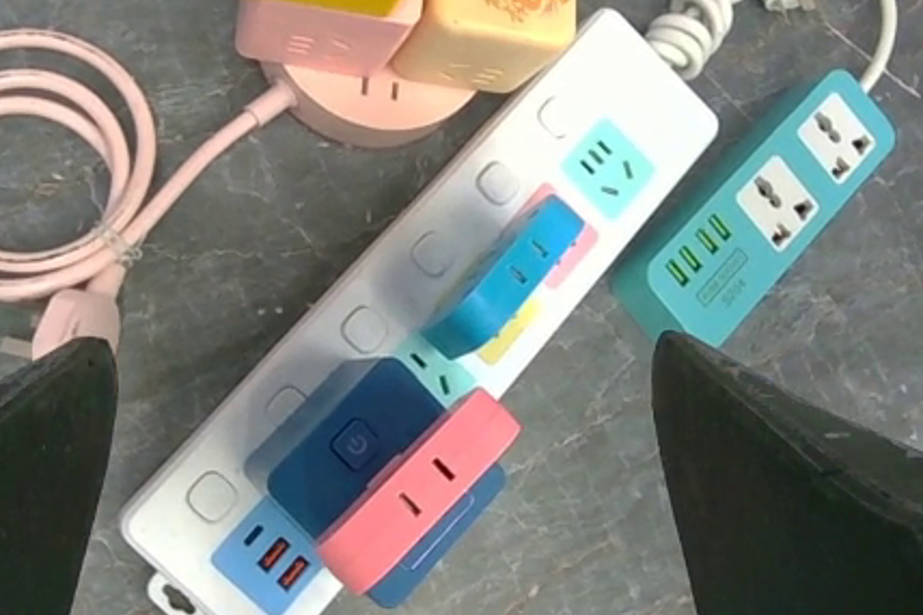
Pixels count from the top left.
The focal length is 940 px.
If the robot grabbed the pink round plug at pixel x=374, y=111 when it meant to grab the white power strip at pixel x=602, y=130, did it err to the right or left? left
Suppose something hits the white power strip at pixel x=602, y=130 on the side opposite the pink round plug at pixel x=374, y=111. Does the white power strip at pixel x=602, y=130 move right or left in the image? left
